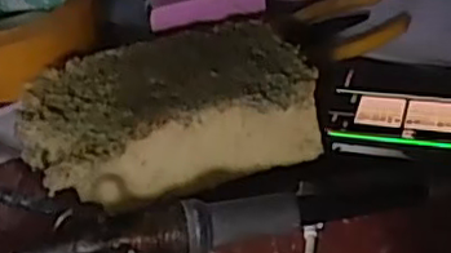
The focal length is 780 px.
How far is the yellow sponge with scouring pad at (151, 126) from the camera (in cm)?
39.7
